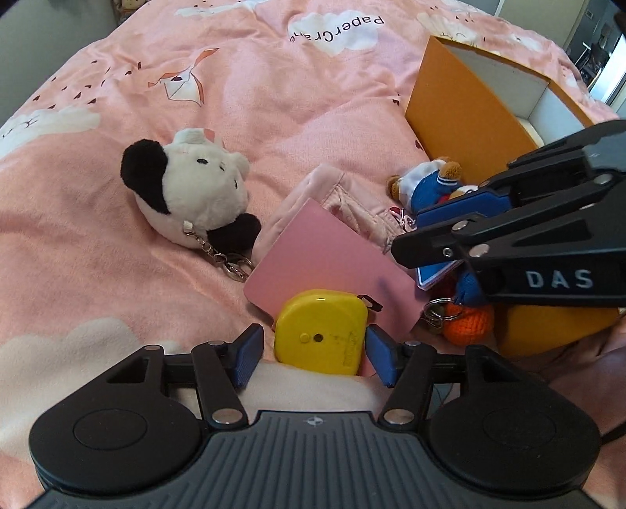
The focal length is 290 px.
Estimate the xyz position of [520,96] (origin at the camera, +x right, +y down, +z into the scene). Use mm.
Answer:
(289, -230, 283)

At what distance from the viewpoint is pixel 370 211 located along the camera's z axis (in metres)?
0.201

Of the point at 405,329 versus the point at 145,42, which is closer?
the point at 405,329

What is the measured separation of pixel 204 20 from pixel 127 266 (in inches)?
19.02

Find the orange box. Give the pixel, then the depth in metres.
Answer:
(465, 109), 0.206 metres

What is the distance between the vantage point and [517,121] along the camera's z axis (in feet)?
0.498

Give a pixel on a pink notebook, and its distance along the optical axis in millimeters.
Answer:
(328,258), 174 millimeters

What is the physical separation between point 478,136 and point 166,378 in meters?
0.261

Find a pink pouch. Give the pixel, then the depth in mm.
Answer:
[352,199], 200 mm

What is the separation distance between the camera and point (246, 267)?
0.203 metres

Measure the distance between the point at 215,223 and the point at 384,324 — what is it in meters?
0.126

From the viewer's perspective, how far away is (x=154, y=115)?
0.806ft

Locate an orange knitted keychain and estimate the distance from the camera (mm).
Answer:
[467, 325], 171 mm

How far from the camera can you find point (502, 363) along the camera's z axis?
0.247ft

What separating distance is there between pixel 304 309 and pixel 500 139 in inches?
7.41

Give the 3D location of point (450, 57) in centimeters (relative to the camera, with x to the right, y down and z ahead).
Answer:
(12.7, -18.9, 20.2)

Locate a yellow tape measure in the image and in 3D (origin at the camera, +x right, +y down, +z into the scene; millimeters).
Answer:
(321,329), at (3, 34, 144)

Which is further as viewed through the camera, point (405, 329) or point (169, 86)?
point (169, 86)

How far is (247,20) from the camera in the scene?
1.253 feet

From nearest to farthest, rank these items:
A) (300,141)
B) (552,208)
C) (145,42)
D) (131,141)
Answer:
(552,208), (131,141), (300,141), (145,42)

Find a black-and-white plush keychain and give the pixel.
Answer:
(187,195)

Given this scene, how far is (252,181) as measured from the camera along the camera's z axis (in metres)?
0.248

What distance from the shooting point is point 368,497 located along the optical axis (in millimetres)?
37
